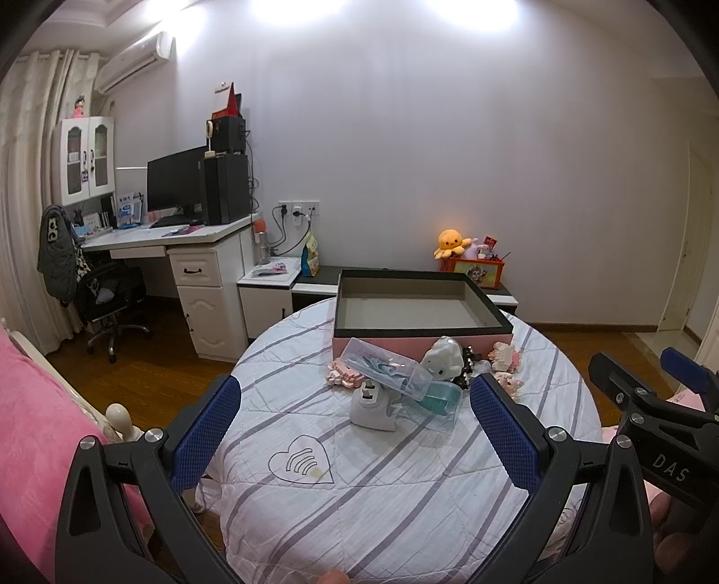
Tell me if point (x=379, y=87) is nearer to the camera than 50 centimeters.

Nope

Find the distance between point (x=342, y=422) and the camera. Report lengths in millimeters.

297 millimeters

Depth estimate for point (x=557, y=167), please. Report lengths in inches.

48.9 inches

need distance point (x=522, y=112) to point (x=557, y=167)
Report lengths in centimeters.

40.7 centimeters

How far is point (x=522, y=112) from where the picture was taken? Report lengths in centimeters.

113.9 centimeters

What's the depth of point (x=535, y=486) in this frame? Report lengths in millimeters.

52 millimeters

